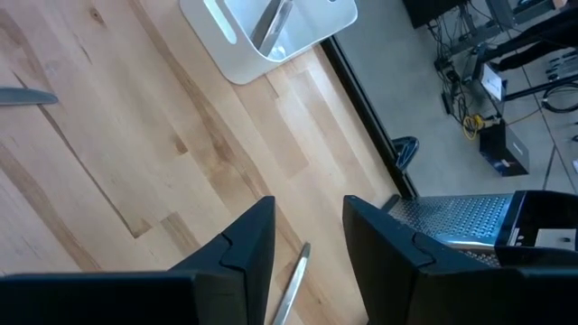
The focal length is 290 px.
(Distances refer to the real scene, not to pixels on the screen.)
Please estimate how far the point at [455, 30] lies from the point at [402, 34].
0.79 m
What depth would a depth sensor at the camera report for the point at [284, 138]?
0.38 m
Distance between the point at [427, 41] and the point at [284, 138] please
2.73 m
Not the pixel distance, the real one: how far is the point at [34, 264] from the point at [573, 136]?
5.85 m
